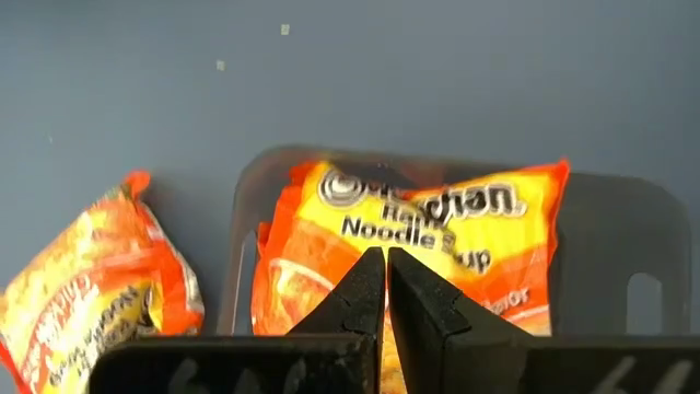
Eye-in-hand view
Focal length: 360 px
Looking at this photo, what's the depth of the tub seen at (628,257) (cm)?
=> Roughly 23.9 centimetres.
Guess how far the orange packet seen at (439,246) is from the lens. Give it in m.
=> Around 0.160 metres.
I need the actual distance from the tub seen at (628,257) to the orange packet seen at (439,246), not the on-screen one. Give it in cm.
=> I'd say 16.9 centimetres.
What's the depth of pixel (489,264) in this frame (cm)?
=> The depth is 15.8 centimetres.
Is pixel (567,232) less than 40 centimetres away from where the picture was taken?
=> Yes.
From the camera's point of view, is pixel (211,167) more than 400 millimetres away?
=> No.
